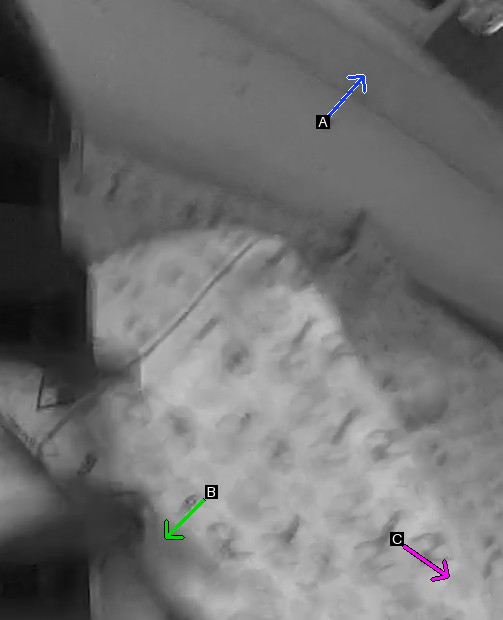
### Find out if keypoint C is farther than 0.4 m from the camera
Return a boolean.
false

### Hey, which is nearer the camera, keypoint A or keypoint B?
keypoint B

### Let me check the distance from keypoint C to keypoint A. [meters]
0.202

